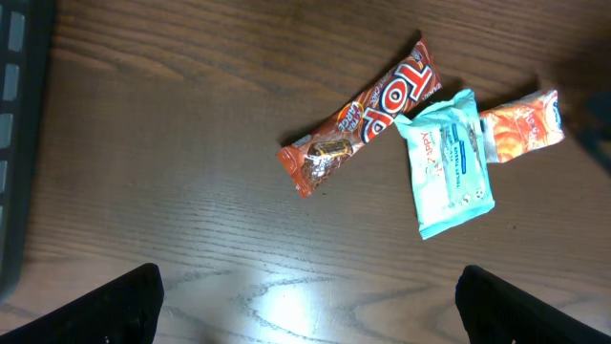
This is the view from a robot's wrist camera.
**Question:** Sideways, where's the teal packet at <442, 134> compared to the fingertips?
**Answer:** Just about 12.1 cm to the right.

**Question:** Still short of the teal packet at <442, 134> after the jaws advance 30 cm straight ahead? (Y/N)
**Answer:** N

